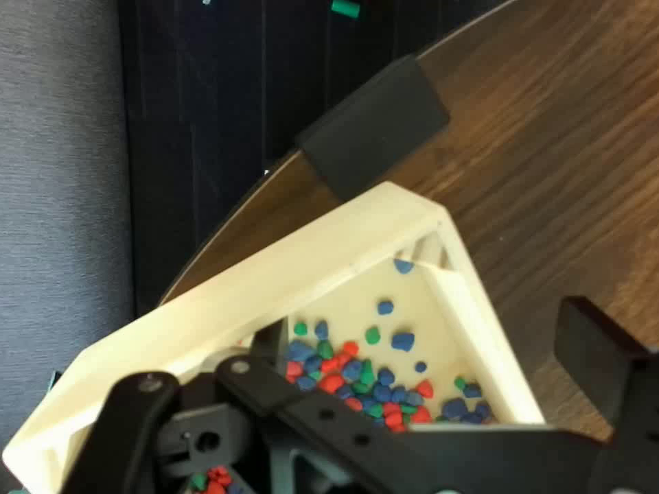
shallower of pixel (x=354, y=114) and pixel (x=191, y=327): pixel (x=191, y=327)
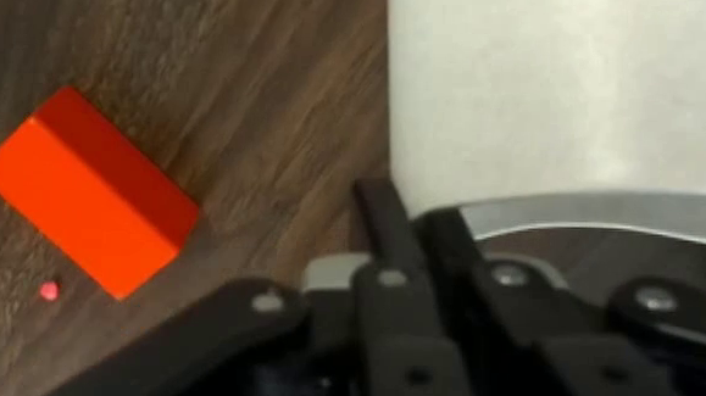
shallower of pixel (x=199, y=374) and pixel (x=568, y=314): pixel (x=199, y=374)
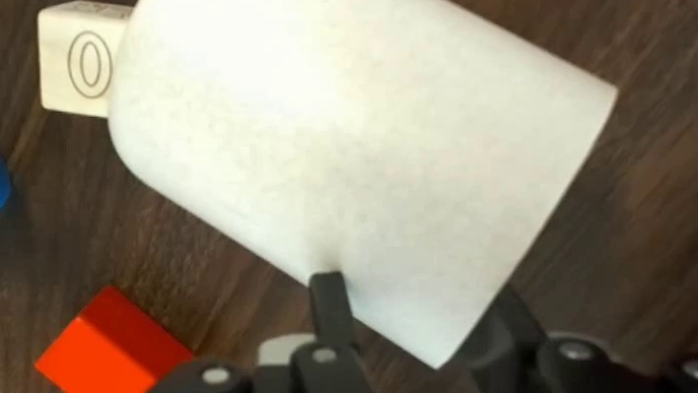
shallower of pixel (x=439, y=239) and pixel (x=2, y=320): pixel (x=439, y=239)
